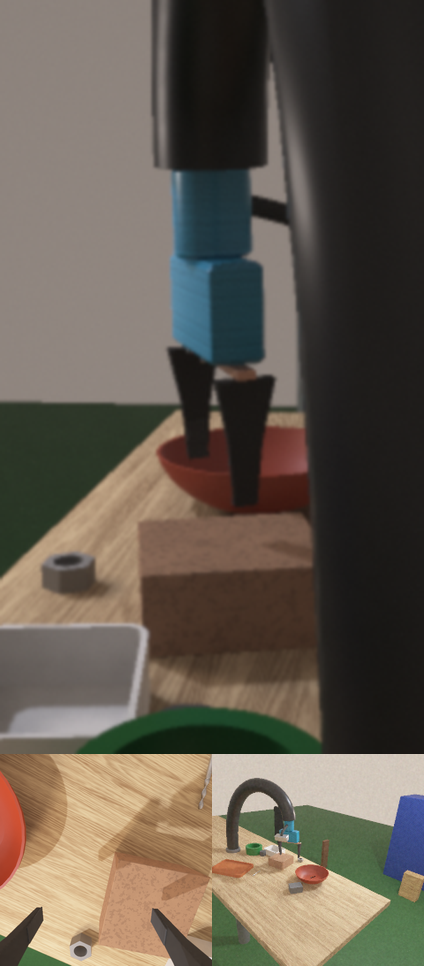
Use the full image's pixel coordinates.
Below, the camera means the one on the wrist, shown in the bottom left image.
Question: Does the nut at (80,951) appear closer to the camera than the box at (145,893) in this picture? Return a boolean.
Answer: false

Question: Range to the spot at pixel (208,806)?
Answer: 185 mm

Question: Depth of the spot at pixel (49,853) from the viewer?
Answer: 193 mm

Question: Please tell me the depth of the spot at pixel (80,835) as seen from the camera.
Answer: 189 mm

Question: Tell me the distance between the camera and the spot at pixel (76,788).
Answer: 176 mm

